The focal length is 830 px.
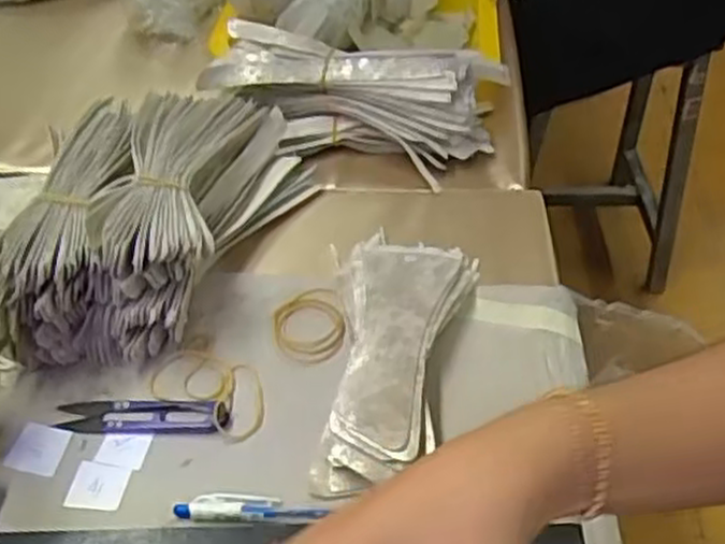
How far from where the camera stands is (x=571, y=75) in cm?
116.5

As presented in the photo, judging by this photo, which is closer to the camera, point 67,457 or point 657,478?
point 657,478

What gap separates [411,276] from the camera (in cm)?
53.4

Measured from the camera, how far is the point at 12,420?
19.12 inches

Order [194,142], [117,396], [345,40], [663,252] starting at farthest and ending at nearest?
[663,252] > [345,40] > [194,142] > [117,396]

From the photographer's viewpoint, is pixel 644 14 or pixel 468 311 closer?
pixel 468 311

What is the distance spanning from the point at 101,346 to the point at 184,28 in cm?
36.6

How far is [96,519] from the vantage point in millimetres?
447

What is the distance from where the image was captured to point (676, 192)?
145.7 cm

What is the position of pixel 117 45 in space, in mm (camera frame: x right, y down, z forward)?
(-236, -218, 798)

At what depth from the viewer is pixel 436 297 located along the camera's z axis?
0.522 metres

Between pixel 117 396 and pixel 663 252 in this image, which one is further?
pixel 663 252

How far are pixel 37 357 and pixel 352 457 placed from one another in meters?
0.205

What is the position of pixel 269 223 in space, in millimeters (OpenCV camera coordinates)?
(-69, -36, 613)

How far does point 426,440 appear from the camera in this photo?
460mm

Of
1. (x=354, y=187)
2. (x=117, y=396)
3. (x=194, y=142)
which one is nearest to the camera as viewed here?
(x=117, y=396)

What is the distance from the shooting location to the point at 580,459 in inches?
11.82

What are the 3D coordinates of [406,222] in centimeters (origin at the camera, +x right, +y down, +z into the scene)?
(3.5, -4.0, 65.9)

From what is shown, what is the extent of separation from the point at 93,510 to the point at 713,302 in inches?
55.66

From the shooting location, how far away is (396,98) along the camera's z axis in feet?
2.146

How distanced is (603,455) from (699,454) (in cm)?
5.9

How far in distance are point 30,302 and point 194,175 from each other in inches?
5.36

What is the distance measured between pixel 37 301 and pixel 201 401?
111mm
